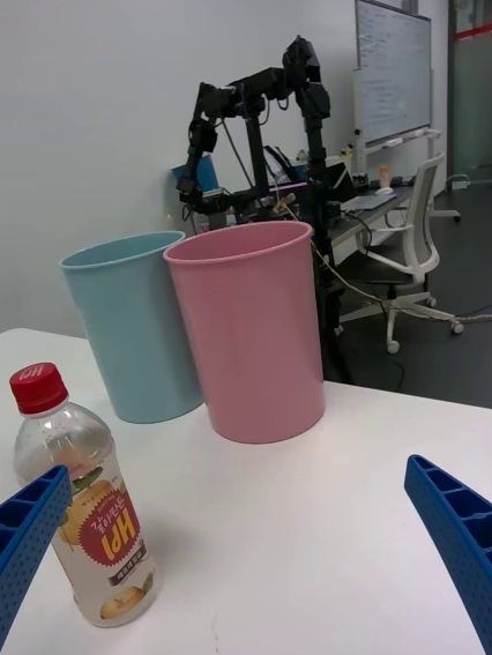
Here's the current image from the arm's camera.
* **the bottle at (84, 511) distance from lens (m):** 0.29
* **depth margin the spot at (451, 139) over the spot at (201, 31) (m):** 4.03
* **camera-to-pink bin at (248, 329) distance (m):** 0.46
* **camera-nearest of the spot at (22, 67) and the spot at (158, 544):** spot at (158, 544)
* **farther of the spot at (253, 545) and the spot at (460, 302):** spot at (460, 302)
